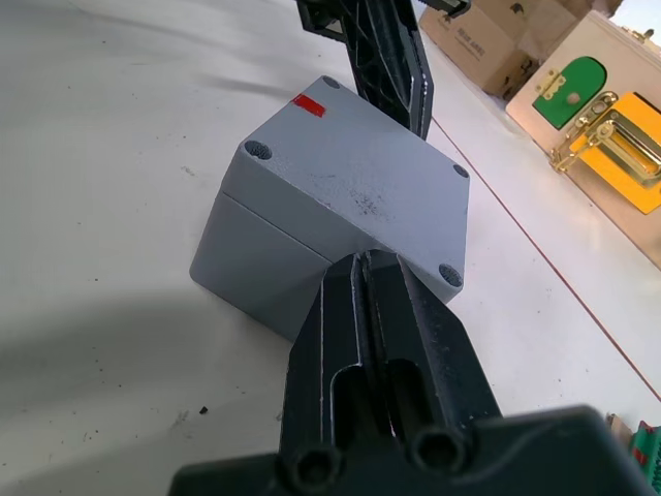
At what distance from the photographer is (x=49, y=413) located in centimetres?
9.1

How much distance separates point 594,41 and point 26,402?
1.565ft

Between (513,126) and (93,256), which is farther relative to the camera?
(513,126)

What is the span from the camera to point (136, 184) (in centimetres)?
14.4

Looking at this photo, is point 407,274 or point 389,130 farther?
point 389,130

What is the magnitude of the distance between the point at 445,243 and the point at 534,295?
125 mm

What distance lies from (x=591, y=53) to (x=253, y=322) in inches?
16.28

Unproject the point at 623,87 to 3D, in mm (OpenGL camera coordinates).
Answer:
(253, 139, -353)

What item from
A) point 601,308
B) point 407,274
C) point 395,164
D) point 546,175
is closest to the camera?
point 407,274

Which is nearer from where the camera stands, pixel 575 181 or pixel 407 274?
pixel 407 274

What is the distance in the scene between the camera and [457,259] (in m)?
0.107

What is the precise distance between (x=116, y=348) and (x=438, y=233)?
0.092 meters

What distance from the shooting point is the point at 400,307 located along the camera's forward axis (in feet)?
0.240

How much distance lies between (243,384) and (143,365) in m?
0.027

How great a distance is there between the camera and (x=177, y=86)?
0.194 m

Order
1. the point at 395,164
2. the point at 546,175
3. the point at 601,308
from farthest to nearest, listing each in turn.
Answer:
the point at 546,175 → the point at 601,308 → the point at 395,164

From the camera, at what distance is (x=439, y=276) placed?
10.0cm

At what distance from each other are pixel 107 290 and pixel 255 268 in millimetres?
43

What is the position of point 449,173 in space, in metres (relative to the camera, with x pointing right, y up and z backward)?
(0.041, 0.026, -0.143)

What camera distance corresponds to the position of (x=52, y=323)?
10.3 cm

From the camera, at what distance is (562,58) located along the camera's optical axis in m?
0.393

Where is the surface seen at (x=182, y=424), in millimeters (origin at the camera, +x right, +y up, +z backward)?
(-38, -45, -102)

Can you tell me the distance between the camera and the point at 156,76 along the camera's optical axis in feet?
0.627
